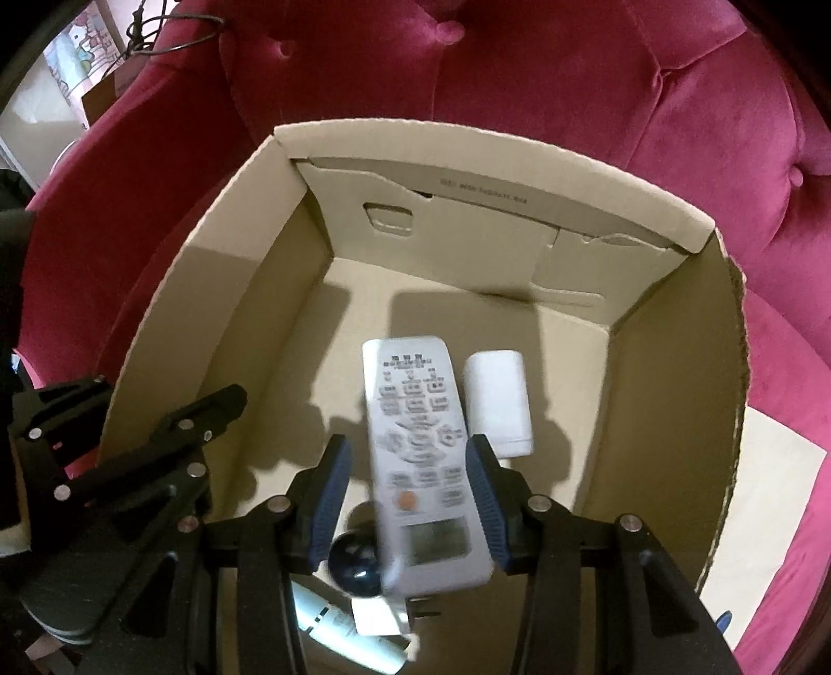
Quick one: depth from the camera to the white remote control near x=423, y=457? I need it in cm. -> Relative to the camera, the white remote control near x=423, y=457 sits at a depth of 14.3 cm.
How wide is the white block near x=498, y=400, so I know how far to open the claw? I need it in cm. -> The white block near x=498, y=400 measures 2.9 cm across.
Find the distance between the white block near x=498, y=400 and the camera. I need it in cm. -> In this image, the depth of the white block near x=498, y=400 is roughly 14.1 cm.
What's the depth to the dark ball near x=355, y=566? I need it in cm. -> The depth of the dark ball near x=355, y=566 is 12.9 cm.
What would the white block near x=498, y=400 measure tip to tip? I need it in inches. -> Judging from the image, the white block near x=498, y=400 is about 2.0 in long.
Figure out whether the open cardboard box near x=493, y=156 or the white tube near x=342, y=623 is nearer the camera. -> Checking the white tube near x=342, y=623 against the open cardboard box near x=493, y=156, the one with less depth is the open cardboard box.
